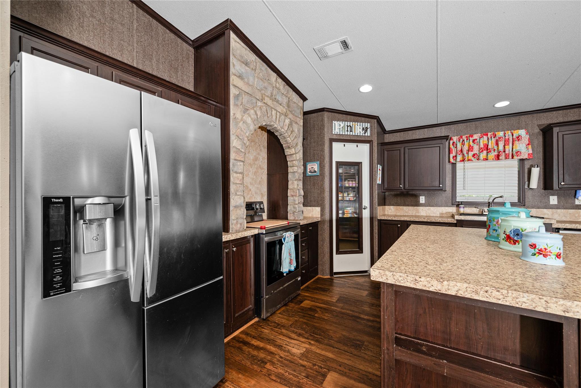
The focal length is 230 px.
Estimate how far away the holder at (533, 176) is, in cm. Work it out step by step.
Endpoints: (535, 164), (530, 189)
Actual span ≈ 34.9 cm
Span in pixels = sqrt((535 - 530)^2 + (189 - 164)^2) = 25 px
Distance = focal length * actual span / span in pixels = 230 * 34.9 / 25 = 321.1 cm
